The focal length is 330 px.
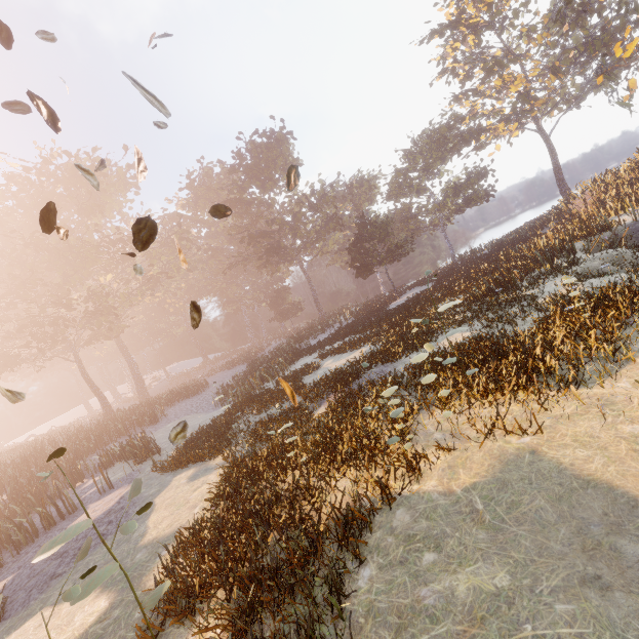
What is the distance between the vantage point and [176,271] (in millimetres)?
48139

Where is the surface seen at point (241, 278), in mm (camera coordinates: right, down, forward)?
(-15651, -8228, 66105)

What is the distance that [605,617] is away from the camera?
114 inches

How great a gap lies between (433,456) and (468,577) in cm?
228

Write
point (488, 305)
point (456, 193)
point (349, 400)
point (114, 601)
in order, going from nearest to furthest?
point (114, 601)
point (349, 400)
point (488, 305)
point (456, 193)

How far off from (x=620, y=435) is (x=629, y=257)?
38.6 ft

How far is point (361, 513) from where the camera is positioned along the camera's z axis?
532 cm

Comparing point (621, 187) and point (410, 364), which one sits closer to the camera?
point (410, 364)

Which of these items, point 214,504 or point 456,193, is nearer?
point 214,504

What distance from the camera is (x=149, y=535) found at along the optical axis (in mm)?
8023

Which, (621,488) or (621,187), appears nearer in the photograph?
(621,488)

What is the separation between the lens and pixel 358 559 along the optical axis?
449cm

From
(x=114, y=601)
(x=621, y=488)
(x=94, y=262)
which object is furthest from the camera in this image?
(x=94, y=262)

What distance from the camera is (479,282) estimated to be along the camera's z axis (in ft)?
60.3

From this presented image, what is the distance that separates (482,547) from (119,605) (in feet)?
20.9

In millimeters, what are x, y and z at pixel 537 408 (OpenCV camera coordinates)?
(3953, 1615, 5898)

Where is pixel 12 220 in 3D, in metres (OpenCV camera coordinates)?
(-33.95, -11.01, 36.67)

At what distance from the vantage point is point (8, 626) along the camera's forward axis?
23.0 ft

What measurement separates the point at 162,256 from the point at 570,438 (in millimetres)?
51071

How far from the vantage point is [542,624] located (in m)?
3.01

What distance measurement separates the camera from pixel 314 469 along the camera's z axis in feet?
24.0

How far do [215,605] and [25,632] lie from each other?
4975mm

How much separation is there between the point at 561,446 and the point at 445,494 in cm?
188
